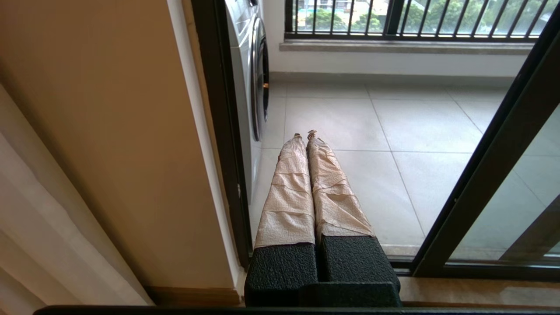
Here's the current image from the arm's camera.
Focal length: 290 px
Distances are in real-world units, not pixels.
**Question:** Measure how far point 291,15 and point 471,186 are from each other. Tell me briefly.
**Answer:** Straight line: 181 cm.

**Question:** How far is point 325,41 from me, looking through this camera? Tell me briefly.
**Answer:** It's roughly 211 cm from the lens.

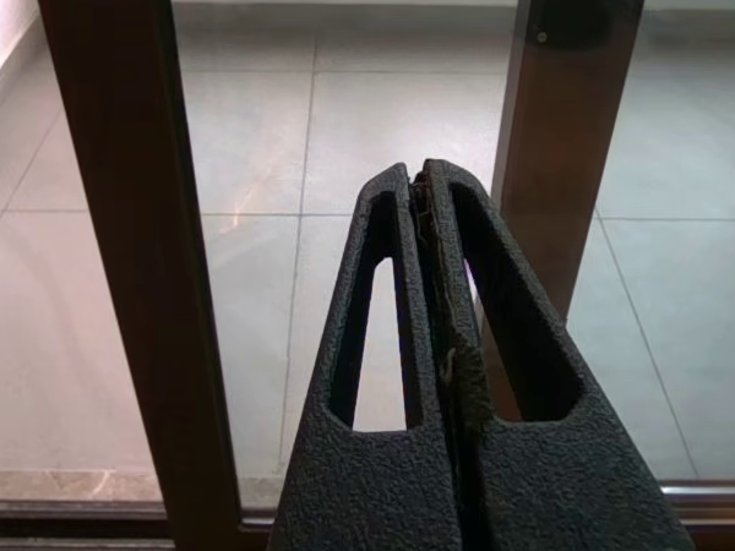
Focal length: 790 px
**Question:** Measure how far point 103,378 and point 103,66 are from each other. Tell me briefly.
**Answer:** Straight line: 83 cm.

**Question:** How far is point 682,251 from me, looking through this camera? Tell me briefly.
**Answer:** It's roughly 74 cm from the lens.

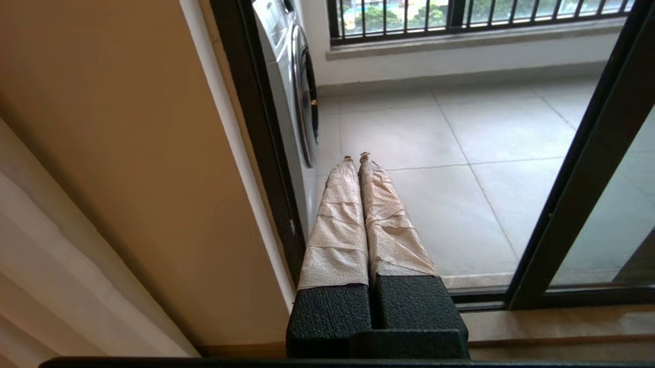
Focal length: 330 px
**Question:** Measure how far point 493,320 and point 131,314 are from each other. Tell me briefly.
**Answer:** Straight line: 98 cm.

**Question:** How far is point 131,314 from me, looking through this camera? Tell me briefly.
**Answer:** It's roughly 62 cm from the lens.

